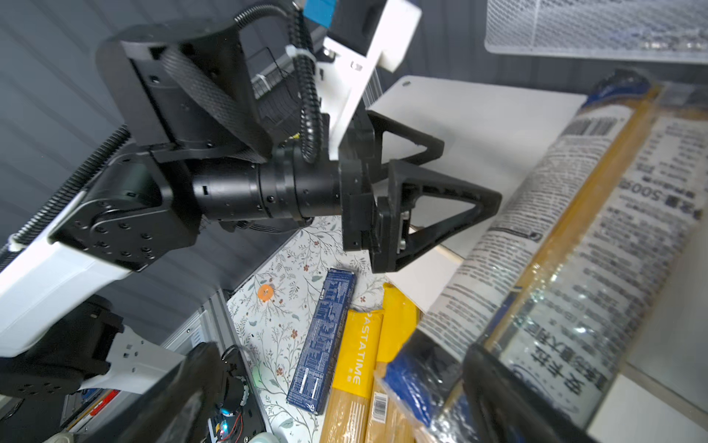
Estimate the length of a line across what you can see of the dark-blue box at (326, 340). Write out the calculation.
Physical size ≈ 7.4 cm
Edge pixels: (307, 334), (339, 344)
Size in the image = sqrt((339 - 307)^2 + (344 - 334)^2) = 34 px
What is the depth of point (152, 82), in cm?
12.7
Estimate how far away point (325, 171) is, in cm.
17.1
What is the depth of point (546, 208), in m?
0.161
